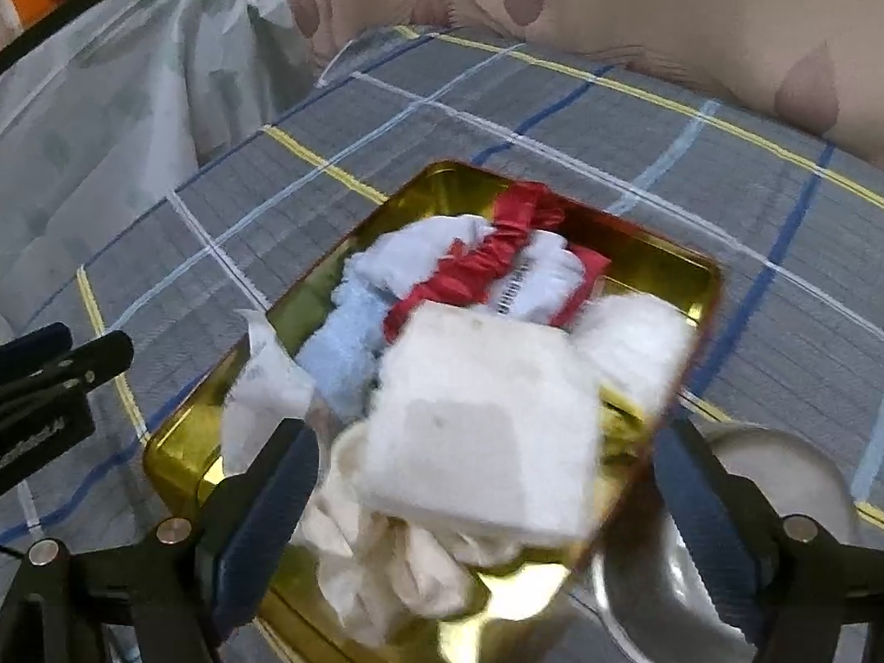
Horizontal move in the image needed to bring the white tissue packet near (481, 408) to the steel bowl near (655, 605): right.
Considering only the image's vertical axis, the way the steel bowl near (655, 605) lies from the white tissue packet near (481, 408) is down.
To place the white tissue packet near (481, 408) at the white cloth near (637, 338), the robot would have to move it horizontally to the right in the image.
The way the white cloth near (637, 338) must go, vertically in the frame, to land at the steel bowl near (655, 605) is down.
